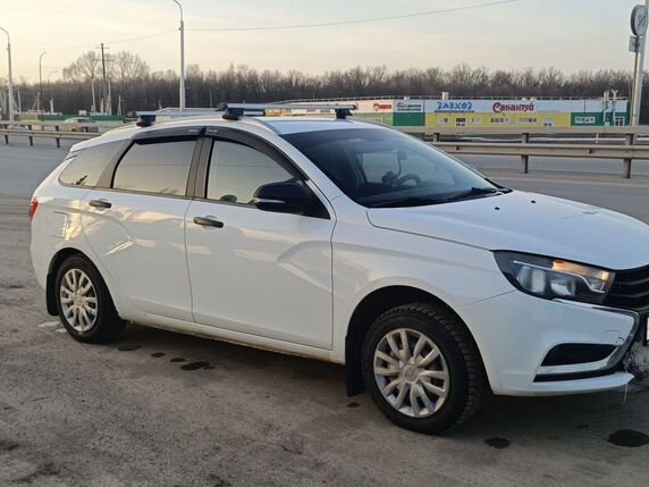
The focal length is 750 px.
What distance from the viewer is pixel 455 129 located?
78.7ft

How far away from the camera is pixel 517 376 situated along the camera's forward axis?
149 inches

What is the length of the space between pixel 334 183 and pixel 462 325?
122 centimetres

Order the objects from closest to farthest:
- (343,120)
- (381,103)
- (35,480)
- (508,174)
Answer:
(35,480)
(343,120)
(508,174)
(381,103)

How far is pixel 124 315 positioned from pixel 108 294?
0.70 ft

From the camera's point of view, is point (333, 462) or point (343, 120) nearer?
point (333, 462)

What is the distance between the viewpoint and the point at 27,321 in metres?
6.56

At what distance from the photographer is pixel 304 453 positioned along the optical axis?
3934mm

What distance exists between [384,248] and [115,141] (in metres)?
2.77

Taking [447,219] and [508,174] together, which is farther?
[508,174]

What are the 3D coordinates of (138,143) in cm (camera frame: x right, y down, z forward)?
(-139, -75, 573)

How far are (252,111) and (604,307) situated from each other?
9.71 feet

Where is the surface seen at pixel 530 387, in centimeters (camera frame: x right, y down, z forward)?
(105, 73, 379)

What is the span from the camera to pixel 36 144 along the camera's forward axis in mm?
39102

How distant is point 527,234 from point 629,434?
4.07 feet

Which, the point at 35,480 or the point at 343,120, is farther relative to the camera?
the point at 343,120

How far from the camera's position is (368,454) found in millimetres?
3895

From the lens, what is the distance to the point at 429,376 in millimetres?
4043

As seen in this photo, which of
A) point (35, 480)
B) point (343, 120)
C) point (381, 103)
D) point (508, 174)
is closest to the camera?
point (35, 480)

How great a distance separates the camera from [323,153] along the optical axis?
15.8ft

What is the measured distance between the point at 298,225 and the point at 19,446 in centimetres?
196

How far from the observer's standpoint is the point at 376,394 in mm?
4290

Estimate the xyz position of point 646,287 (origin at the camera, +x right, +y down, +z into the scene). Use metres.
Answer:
(1.72, 0.24, 3.97)
